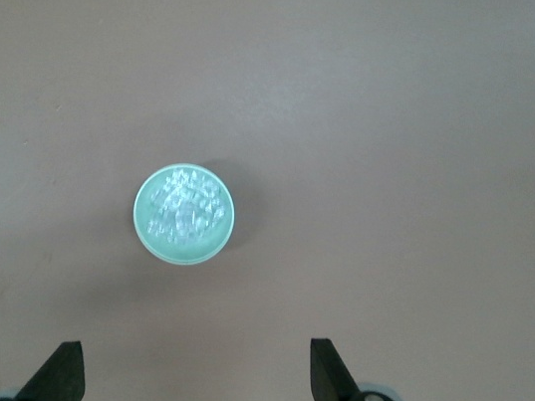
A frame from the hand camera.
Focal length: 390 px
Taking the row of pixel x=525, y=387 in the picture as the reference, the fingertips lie above it.
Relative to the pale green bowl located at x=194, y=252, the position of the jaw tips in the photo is lower.
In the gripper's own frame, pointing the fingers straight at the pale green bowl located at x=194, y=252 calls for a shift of 2.4cm to the left and 4.7cm down.
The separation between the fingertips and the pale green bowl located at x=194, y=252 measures 37.5cm.
